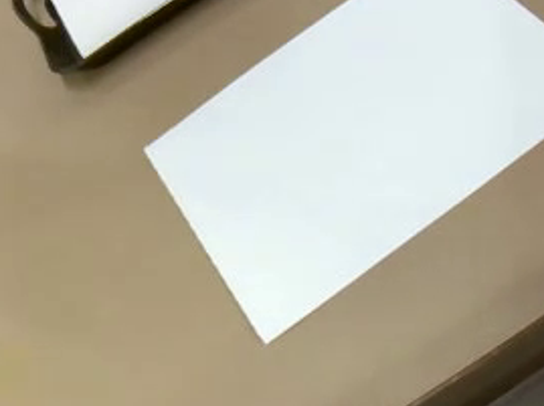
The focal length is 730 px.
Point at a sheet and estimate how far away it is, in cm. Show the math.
Position in the image: (429, 83)
Endpoints: (204, 247), (525, 11)
Apparent size = sqrt((525 - 204)^2 + (247 - 11)^2) = 398 px
Actual size ≈ 30.0 cm
Depth = focal length * actual size / apparent size = 730 * 30.0 / 398 = 55.0 cm
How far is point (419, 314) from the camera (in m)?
0.45
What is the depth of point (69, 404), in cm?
50.6
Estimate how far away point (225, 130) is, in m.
0.56
